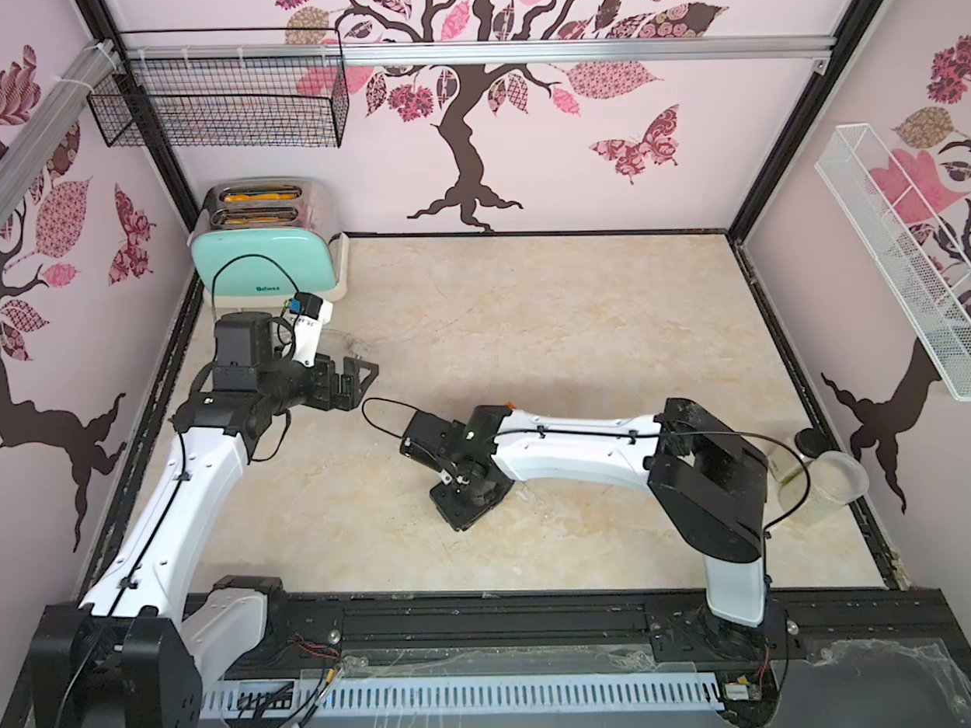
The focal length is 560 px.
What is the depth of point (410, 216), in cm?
124.3
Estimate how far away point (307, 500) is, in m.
0.879
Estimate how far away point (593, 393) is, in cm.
98.8
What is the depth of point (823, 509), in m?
0.793
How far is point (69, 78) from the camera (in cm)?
82.2
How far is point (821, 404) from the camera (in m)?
1.025
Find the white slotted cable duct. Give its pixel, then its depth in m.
(694, 694), 0.713 m
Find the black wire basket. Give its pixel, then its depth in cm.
(288, 83), 95.0 cm
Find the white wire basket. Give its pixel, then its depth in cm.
(969, 335), 67.3 cm
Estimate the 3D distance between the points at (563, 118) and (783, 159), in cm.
43.9
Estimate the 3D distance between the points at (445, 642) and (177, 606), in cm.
44.6
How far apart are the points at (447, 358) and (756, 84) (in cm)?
75.1
